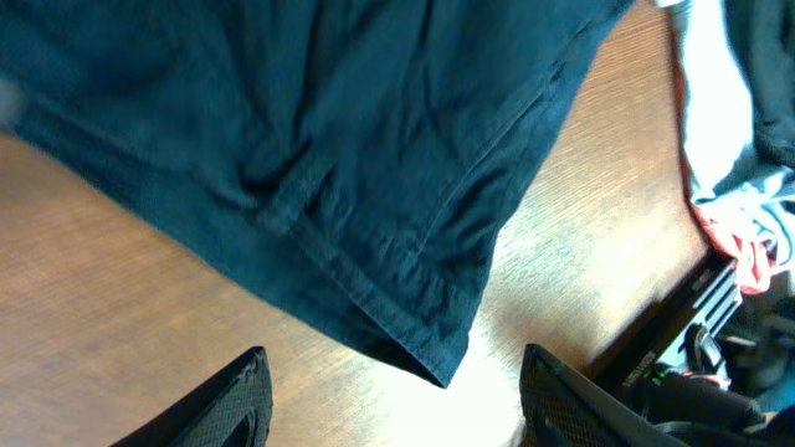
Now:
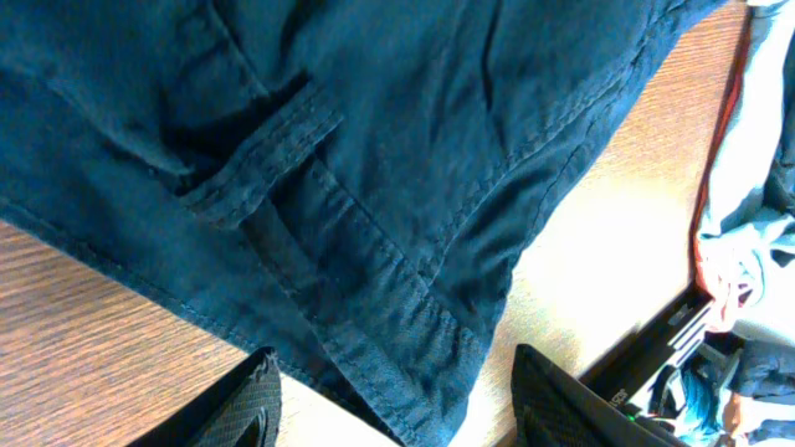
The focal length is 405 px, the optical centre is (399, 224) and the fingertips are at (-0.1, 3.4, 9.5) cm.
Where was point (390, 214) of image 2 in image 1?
[379, 212]
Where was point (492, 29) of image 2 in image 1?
[427, 84]
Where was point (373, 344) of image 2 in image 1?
[380, 289]
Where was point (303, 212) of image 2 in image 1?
[324, 217]
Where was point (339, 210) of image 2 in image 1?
[345, 213]
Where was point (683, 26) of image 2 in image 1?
[595, 40]
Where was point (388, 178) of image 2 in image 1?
[374, 190]
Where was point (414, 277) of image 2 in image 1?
[403, 250]
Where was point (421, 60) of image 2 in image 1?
[381, 116]
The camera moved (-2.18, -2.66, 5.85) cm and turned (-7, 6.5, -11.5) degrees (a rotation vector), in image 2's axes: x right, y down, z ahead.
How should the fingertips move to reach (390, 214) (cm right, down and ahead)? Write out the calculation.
Match in image 1: (379, 212)
Lens distortion: small
With the camera's turn undone = (379, 212) rotated by (7, -6.5, 11.5) degrees = (340, 153)
Parallax in y = 153 - 214 = -61 px
Pixels from centre = 153 - 224 = -71 px
Depth = (focal length · move down - pixels from centre · move ahead) / parallax = (405 · (-2.66) - (-71) · 5.85) / (-61) = (-1077.3 - (-415.35)) / (-61) = -661.95 / (-61) = 10.9 cm
Right of the camera = (x - centre x) · depth / focal length = (390 - 399) · 10.9 / 405 = -0.2 cm
Down from the camera = (y - centre y) · depth / focal length = (214 - 224) · 10.9 / 405 = -0.3 cm
Offset = (right, down, depth) - fingertips = (-0.2, -0.3, 10.9) - (-0.1, 3.4, 9.5) = (-0.1, -3.7, 1.4) cm
Would the fingertips close on that exact spot? no
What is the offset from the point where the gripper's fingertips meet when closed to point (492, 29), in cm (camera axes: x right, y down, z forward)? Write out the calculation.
Match in image 1: (427, 84)
Lens distortion: small
With the camera's turn undone = (427, 84) rotated by (7, -6.5, 11.5) degrees = (415, 31)
Parallax in x = 415 - 492 = -77 px
Pixels from centre = 415 - 399 = 16 px
Depth = (focal length · move right - pixels from centre · move ahead) / parallax = (405 · (-2.18) - 16 · 5.85) / (-77) = (-882.9 - 93.6) / (-77) = -976.5 / (-77) = 12.7 cm
Right of the camera = (x - centre x) · depth / focal length = (492 - 399) · 12.7 / 405 = 2.9 cm
Down from the camera = (y - centre y) · depth / focal length = (29 - 224) · 12.7 / 405 = -6.1 cm
Offset = (right, down, depth) - fingertips = (2.9, -6.1, 12.7) - (-0.1, 3.4, 9.5) = (3.0, -9.5, 3.2) cm
Would the fingertips close on that exact spot? no
